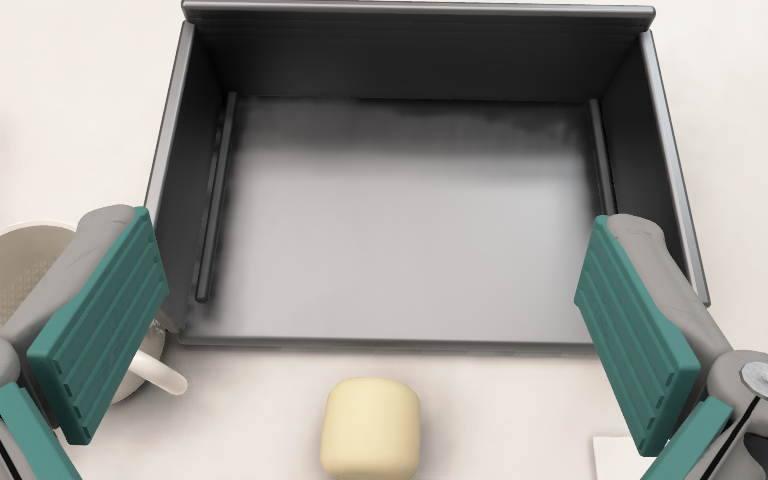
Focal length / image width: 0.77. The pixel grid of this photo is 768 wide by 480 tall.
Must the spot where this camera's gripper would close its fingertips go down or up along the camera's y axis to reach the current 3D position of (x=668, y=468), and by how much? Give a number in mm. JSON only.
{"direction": "down", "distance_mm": 27}

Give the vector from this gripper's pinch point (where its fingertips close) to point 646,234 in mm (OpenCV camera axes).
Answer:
(56, -4, -16)

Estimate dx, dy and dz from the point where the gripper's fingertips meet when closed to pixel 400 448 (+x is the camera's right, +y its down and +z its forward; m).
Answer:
(0.011, 0.106, 0.176)

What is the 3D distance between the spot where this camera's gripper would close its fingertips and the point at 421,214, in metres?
0.279

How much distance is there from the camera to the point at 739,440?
85mm

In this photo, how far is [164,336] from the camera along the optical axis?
0.382 m

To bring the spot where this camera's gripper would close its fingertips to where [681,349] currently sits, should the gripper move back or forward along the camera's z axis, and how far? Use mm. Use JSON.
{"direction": "back", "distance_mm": 40}

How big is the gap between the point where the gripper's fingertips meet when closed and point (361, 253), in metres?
0.264

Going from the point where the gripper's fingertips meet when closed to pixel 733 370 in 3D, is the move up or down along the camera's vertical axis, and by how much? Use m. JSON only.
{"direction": "down", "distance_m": 0.017}

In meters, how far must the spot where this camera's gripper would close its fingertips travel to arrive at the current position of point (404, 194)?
0.285

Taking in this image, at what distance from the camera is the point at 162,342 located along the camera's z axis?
379 mm

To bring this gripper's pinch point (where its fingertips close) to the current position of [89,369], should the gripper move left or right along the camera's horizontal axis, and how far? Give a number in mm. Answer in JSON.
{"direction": "left", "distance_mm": 50}

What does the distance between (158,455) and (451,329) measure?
194 millimetres

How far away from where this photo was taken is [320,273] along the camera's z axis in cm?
39.4

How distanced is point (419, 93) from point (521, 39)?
0.086 m

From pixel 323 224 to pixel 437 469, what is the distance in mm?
173

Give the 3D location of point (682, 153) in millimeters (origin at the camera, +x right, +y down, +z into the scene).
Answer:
(225, -65, 448)

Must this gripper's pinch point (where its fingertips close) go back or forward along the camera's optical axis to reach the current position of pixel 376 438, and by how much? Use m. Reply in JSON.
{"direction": "forward", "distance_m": 0.173}

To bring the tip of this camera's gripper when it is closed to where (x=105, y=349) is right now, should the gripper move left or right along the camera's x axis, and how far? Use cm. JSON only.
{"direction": "left", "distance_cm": 5.0}

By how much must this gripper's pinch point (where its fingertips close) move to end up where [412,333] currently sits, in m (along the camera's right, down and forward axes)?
(0.021, 0.056, 0.241)
